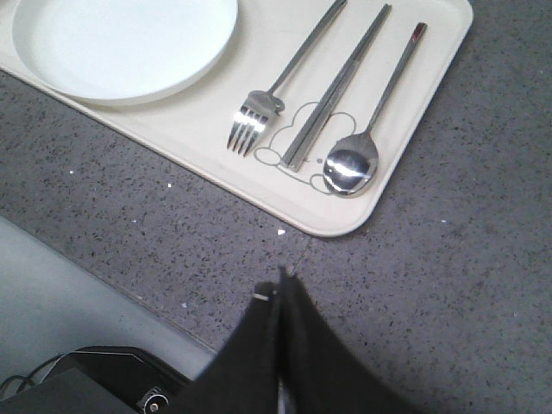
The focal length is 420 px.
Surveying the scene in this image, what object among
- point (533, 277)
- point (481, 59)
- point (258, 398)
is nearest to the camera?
point (258, 398)

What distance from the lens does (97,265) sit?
0.283m

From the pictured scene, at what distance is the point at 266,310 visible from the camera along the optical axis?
3.70 inches

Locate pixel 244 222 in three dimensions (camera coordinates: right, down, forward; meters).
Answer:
(-0.020, 0.018, 0.296)

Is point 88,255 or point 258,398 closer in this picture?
point 258,398

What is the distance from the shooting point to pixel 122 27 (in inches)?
14.65

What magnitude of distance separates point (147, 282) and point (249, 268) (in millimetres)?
67

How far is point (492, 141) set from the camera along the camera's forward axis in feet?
1.066

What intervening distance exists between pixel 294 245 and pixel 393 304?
74 millimetres

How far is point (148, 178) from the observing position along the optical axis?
0.312m

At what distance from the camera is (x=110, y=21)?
37.5cm

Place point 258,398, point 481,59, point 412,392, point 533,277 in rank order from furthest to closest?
point 481,59
point 533,277
point 412,392
point 258,398

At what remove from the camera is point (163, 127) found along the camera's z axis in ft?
1.077

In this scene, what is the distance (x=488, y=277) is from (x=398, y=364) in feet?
0.277

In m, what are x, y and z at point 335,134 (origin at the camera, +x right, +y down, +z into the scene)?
(0.048, -0.049, 0.328)

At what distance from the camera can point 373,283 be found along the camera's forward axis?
0.278 meters

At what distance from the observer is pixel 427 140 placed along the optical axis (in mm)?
326

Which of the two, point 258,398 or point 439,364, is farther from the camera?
point 439,364

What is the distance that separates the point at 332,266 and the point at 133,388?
0.755 meters

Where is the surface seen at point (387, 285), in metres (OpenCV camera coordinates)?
(0.074, 0.058, 0.277)

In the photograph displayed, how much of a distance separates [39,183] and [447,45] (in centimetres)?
34.2

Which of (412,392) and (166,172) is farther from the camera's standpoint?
(166,172)

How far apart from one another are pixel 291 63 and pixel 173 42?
103mm
